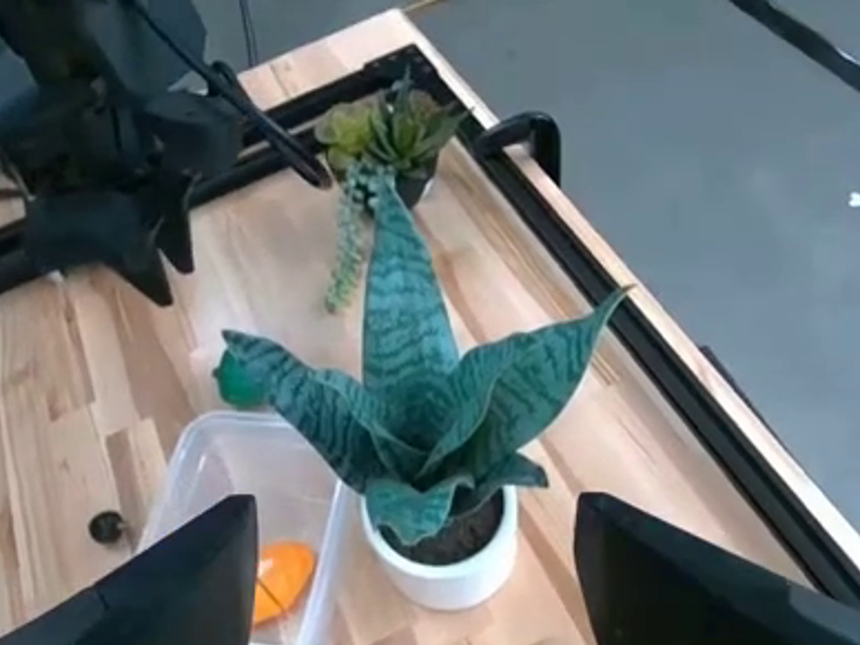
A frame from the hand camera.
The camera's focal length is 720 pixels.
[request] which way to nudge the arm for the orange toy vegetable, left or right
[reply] left
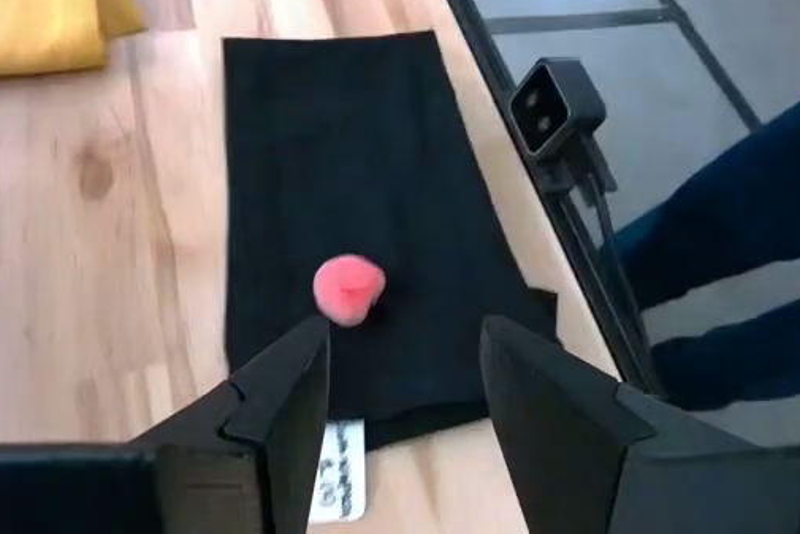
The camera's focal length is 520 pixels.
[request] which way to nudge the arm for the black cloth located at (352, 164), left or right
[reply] left
